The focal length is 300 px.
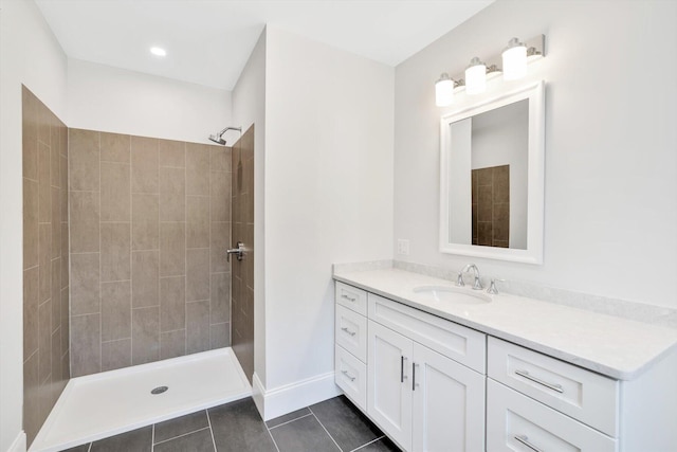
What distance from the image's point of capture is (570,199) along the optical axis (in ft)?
4.46

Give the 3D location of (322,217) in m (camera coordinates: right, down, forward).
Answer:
(-0.11, -0.06, 2.06)

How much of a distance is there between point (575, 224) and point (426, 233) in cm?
88

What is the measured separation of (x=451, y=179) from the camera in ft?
6.30

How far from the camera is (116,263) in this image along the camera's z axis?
2.43m

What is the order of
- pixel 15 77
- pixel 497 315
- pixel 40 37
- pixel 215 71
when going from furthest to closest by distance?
pixel 215 71, pixel 40 37, pixel 15 77, pixel 497 315

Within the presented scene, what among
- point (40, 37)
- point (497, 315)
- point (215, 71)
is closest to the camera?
point (497, 315)

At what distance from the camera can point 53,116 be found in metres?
1.96

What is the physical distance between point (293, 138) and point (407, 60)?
1091 millimetres

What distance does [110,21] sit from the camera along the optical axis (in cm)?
186

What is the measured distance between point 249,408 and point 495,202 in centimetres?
203

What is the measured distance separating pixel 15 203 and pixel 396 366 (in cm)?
204

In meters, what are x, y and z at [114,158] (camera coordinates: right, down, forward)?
(-1.80, -0.54, 2.41)

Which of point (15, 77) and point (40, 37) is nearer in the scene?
point (15, 77)

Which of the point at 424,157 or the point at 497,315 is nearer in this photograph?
the point at 497,315

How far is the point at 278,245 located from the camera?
6.28 ft

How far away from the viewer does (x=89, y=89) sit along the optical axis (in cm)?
233

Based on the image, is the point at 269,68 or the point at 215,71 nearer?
the point at 269,68

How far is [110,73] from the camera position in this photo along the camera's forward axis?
2.39m

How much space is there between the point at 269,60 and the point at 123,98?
144 centimetres

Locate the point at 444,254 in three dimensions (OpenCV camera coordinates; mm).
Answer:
(698, 187, 1968)

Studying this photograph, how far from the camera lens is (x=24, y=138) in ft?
5.06

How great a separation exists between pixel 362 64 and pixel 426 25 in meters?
0.52
